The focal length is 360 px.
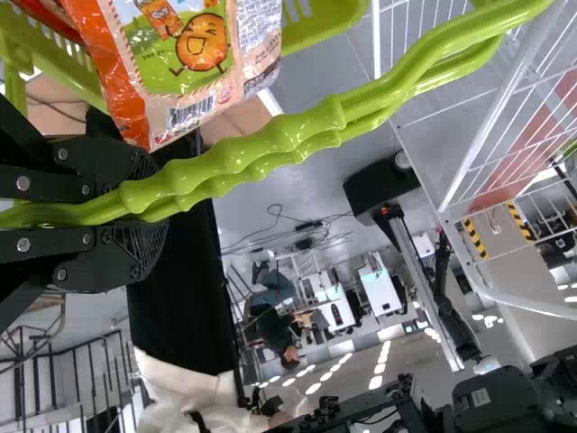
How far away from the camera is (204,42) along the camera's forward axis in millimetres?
232

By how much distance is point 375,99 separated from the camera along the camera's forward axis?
14.3cm

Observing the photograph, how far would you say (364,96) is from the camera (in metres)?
0.142

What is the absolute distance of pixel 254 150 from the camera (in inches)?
5.35

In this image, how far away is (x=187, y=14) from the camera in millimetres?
214

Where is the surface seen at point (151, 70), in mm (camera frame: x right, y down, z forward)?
(-85, -88, 218)

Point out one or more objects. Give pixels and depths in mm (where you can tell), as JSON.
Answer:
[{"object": "basket handles", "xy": [271, 149], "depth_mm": 136}, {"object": "orange bag", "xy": [181, 63]}]

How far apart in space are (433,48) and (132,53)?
16.7cm

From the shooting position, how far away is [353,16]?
359mm

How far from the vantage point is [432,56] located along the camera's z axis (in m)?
0.143

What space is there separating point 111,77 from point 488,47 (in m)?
0.204

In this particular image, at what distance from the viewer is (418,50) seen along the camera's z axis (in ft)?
0.468

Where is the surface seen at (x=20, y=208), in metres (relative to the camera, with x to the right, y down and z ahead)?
(-0.101, -0.002, 0.132)
